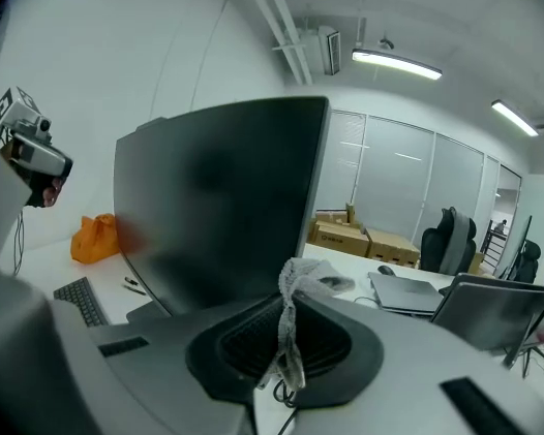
Input: Guess how far the thin cloth at (286, 341) is from the lens.
(1) 0.15 meters
(2) 0.09 meters
Output: (2)
Input: What's the camera's distance to point (370, 106)?
(1) 0.90 meters
(2) 0.62 meters
(3) 1.93 meters
(4) 1.32 meters
Output: (3)
Input: Who's farther from the camera here, point (229, 78) or point (374, 242)?
(1) point (374, 242)
(2) point (229, 78)
Output: (1)
Input: How far away does point (418, 162) sit from the point where this was shot?
(1) 1.81 meters
(2) 0.85 meters
Output: (1)
Input: Not the pixel distance, the real one: how far is the thin cloth at (286, 341) from point (374, 242)?
(1) 1.05 meters
(2) 0.53 meters
(3) 2.09 meters
(4) 4.18 meters
Output: (3)
Input: From this vantage point, how far off is point (334, 89)?
(1) 1.28 meters
(2) 2.08 meters
Output: (2)
Input: Who's closer to the camera, point (295, 85) or point (360, 103)?
(1) point (360, 103)
(2) point (295, 85)
Output: (1)
